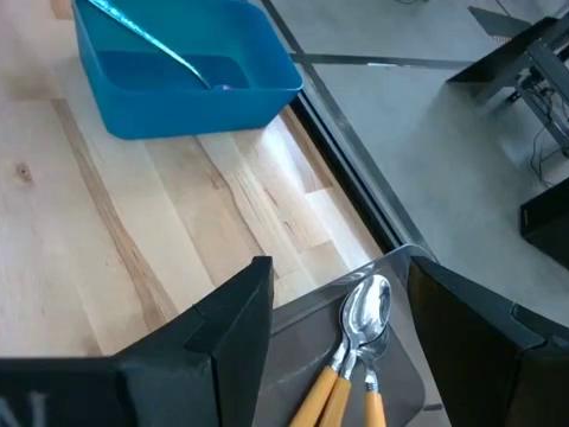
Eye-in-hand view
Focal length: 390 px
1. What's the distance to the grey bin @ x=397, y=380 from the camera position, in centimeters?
The depth is 33.4 cm.
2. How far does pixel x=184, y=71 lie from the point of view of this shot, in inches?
16.5 in from the camera.
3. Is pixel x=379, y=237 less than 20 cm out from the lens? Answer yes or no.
No.
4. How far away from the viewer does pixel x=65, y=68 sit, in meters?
The camera is 0.357 m from pixel x=65, y=68.
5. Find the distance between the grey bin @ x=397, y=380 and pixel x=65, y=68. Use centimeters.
My estimate is 40.5 cm.
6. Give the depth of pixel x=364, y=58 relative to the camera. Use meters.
I'd say 2.298 m.
